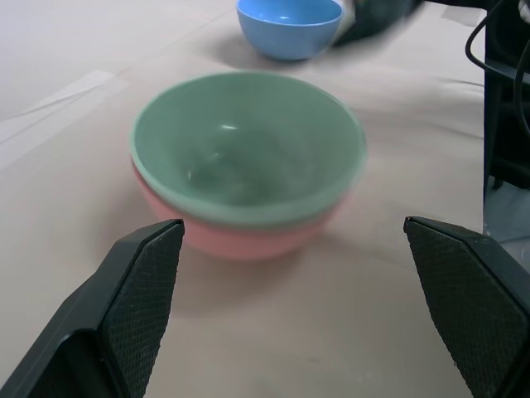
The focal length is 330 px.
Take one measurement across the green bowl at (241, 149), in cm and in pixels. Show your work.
True span: about 13.3 cm
Endpoints: (131, 149), (365, 149)
Apparent span = 365 - 131 = 234 px
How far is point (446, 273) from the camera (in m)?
0.080
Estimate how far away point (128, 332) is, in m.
0.063
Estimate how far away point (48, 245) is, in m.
0.216
